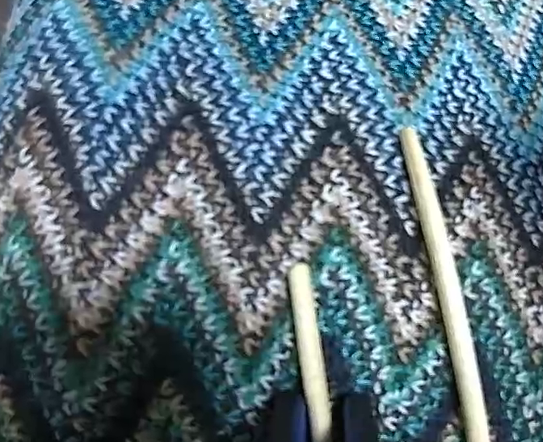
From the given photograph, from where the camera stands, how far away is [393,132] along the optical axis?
0.140 meters

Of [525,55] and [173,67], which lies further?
[525,55]

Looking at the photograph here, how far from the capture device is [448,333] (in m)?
0.123

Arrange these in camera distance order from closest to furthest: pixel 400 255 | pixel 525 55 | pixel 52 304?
pixel 52 304
pixel 400 255
pixel 525 55

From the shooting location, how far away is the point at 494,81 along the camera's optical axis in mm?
151

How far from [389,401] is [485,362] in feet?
0.099

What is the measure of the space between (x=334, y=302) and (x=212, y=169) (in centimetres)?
4.6

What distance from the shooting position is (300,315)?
11.9cm

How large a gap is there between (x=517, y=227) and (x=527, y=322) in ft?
0.095

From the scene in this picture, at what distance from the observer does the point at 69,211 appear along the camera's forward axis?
0.370 feet

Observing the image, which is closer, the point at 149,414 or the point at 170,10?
the point at 149,414

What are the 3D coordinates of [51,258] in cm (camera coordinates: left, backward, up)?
(5.2, -10.9, -0.8)

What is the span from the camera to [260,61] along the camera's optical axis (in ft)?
0.462

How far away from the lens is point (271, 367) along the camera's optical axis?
0.390 feet

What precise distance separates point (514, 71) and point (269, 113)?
0.291 feet

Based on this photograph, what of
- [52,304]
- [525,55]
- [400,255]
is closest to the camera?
[52,304]

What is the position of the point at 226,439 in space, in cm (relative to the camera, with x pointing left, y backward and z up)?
(1.2, -11.2, -5.3)

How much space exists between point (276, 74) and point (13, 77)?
7.5 centimetres

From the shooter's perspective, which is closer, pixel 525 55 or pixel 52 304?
pixel 52 304

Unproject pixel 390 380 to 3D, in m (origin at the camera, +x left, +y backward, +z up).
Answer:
(-0.030, -0.120, -0.041)

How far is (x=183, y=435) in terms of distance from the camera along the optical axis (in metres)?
0.111

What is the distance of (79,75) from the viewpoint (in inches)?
4.80

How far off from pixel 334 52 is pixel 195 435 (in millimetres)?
115
